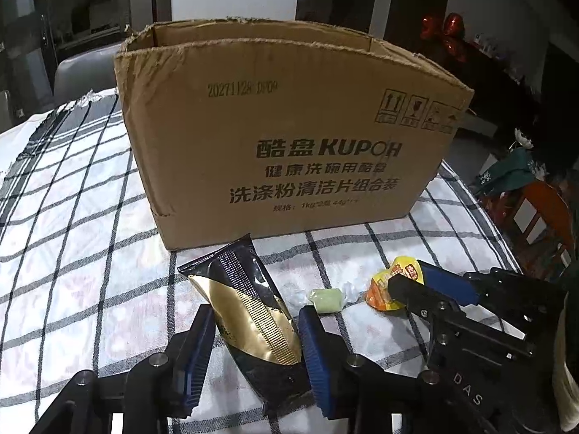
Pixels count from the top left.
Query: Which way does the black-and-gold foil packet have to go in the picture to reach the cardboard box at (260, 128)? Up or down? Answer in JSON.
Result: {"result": "up"}
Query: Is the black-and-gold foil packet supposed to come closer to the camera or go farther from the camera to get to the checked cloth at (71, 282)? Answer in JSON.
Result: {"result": "farther"}
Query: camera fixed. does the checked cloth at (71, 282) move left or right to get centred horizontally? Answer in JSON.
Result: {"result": "right"}
